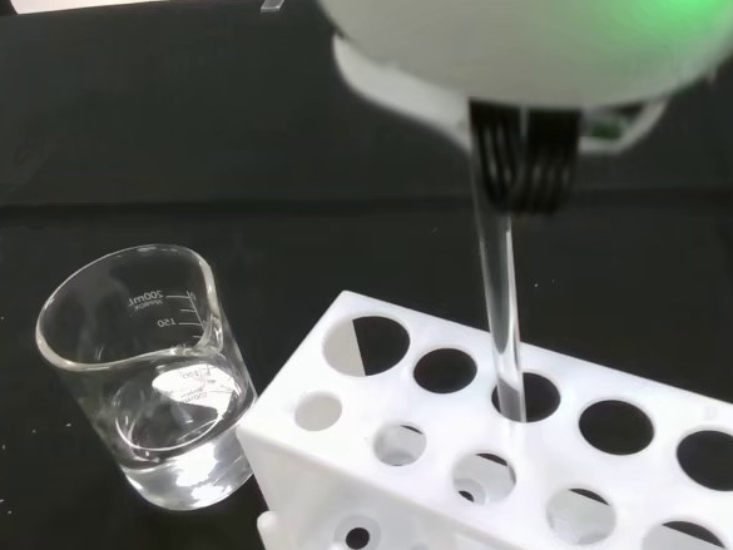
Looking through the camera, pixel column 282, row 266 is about 17 in away.
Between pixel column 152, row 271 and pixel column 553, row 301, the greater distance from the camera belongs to pixel column 553, row 301.
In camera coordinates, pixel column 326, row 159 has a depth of 20 in.
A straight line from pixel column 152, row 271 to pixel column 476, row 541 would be 7 in long.
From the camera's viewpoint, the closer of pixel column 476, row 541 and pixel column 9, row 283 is pixel column 476, row 541.
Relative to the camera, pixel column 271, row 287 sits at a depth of 17 in.
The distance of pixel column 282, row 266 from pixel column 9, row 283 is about 7 in.
